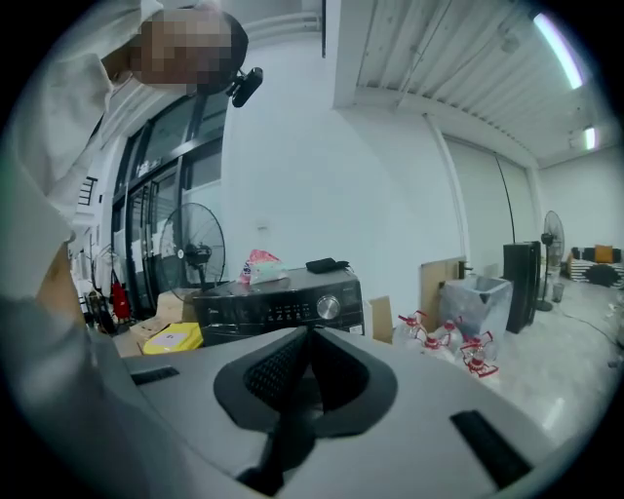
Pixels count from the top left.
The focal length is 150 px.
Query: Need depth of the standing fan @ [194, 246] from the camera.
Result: The standing fan @ [194, 246] sits about 95.9 cm away.
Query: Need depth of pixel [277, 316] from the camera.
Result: Pixel [277, 316] sits about 41.1 cm away.
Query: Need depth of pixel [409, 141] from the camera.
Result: Pixel [409, 141] sits about 116.9 cm away.
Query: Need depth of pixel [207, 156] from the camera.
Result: Pixel [207, 156] sits about 164.1 cm away.
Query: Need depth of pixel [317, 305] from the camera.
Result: Pixel [317, 305] sits about 40.8 cm away.
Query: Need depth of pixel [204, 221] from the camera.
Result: Pixel [204, 221] sits about 132.0 cm away.
